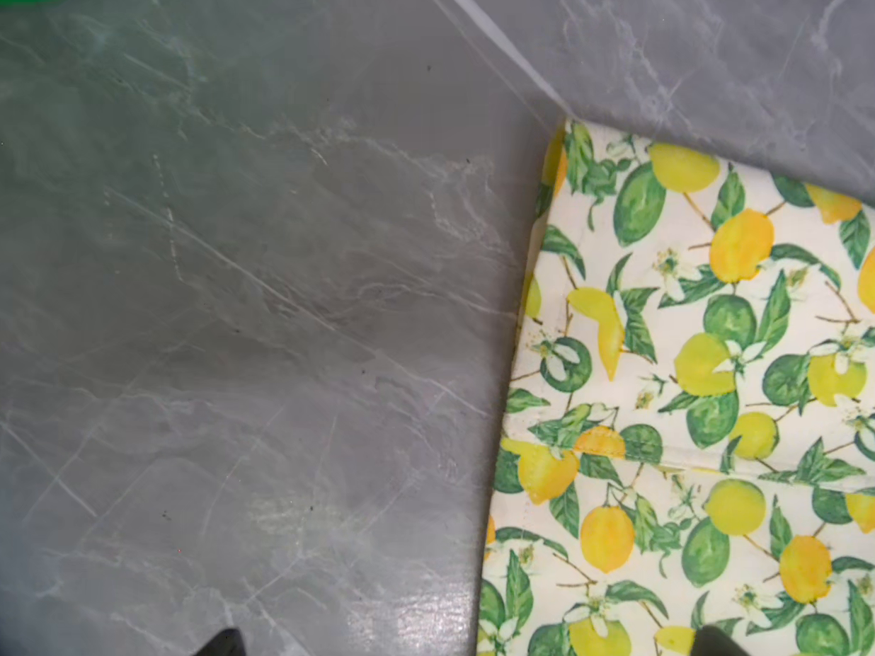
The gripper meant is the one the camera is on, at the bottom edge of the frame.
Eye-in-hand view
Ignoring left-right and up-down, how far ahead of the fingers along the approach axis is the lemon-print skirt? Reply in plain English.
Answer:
The along-axis distance from the fingertips to the lemon-print skirt works out to 10.0 centimeters.
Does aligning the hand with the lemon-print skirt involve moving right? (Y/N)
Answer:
Y
